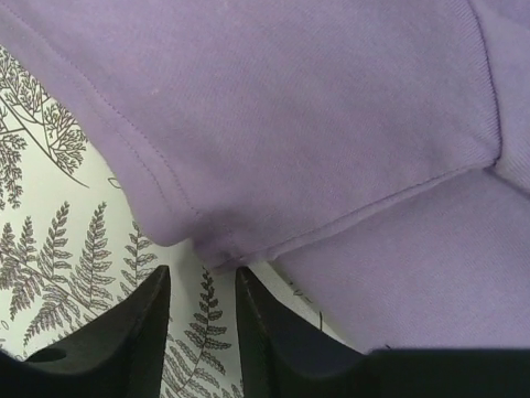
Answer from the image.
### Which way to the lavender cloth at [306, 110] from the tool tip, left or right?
Right.

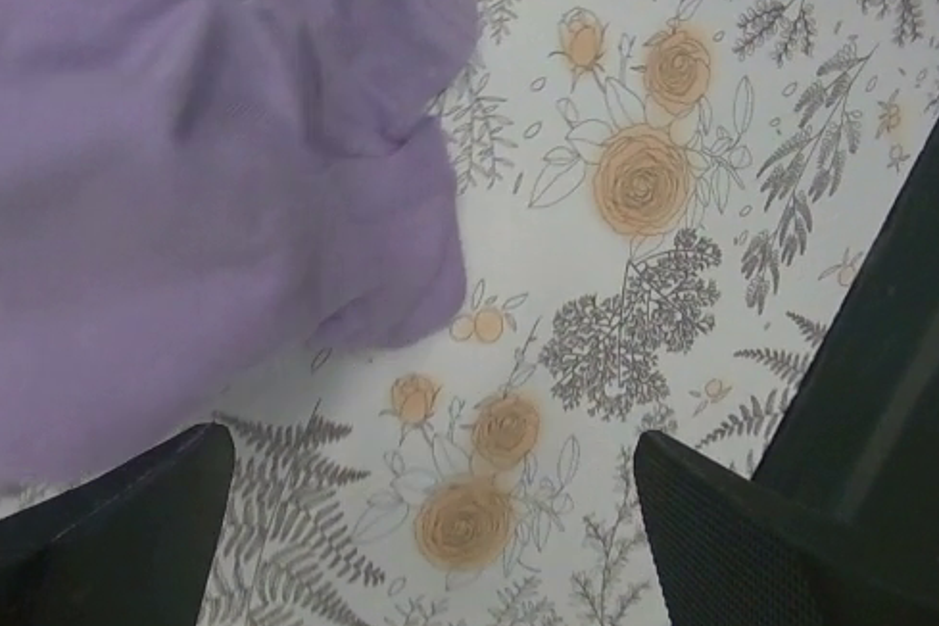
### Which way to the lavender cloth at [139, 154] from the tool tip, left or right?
Left.

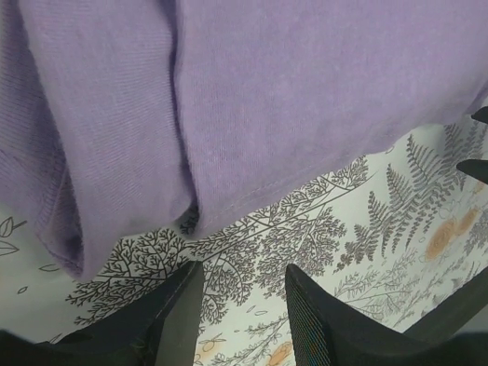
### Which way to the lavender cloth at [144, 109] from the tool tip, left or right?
Left.

